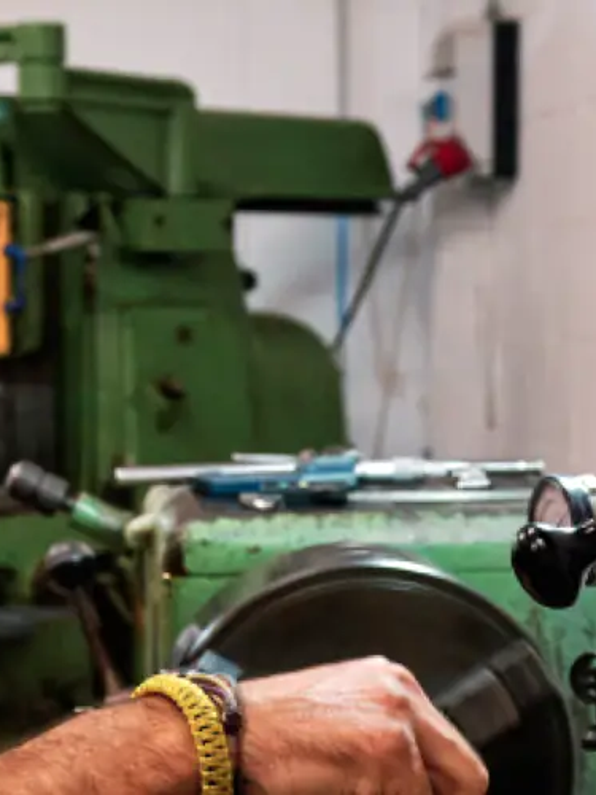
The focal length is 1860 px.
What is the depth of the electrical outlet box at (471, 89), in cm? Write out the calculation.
Edges: (480, 19), (480, 178)
True size ~ 27.6 cm
Apparent size = 178 - 19 = 159 px
Distance = focal length * true size / apparent size = 1860 * 27.6 / 159 = 322.9 cm
